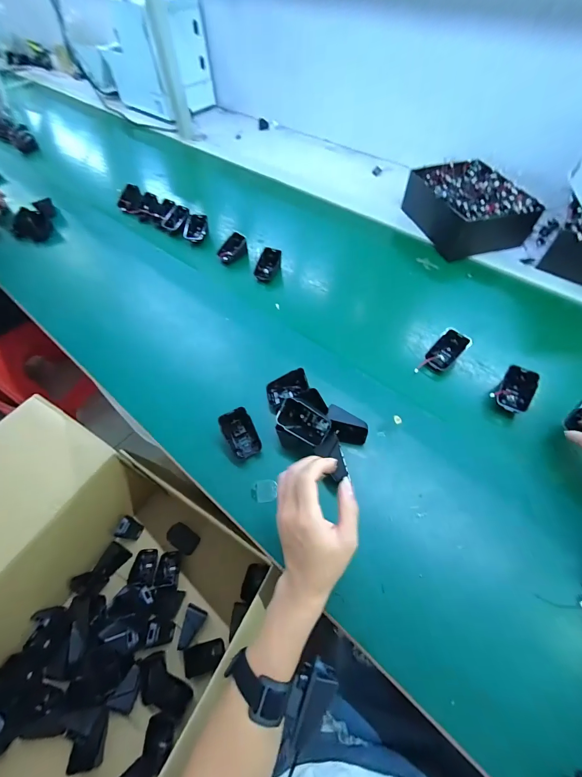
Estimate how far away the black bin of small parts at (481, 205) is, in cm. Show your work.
Opposite edges: (402, 210), (544, 210)
Actual span: about 31.6 cm
Apparent span = 544 - 402 = 142 px
Focal length: about 320 px
Depth = focal length * actual span / apparent span = 320 * 31.6 / 142 = 71.2 cm
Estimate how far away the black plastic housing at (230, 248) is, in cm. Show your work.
Opposite edges: (220, 261), (245, 238)
Actual span: about 7.4 cm
Apparent span = sqrt((245 - 220)^2 + (261 - 238)^2) = 34 px
Depth = focal length * actual span / apparent span = 320 * 7.4 / 34 = 69.6 cm
